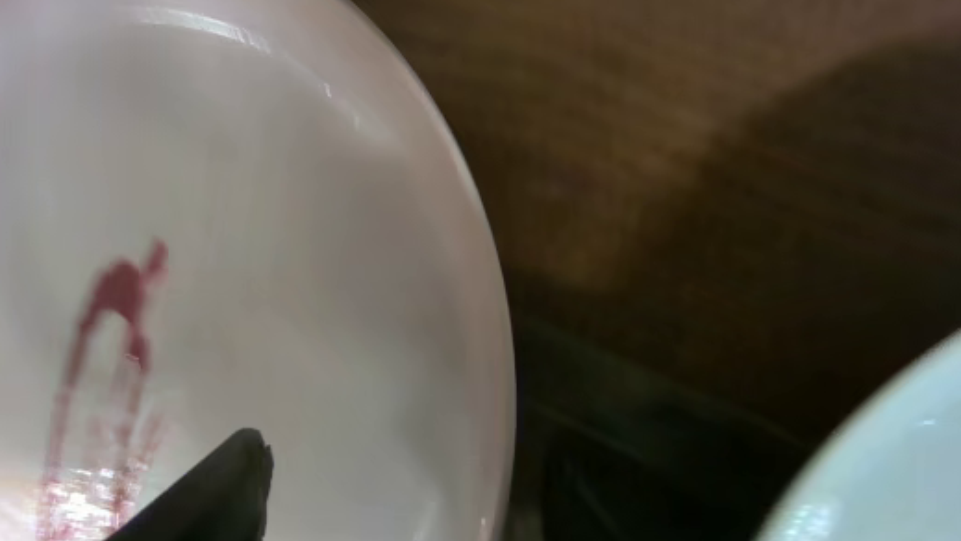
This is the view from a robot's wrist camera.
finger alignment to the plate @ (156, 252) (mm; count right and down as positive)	[-57, -10]
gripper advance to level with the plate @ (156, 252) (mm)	55
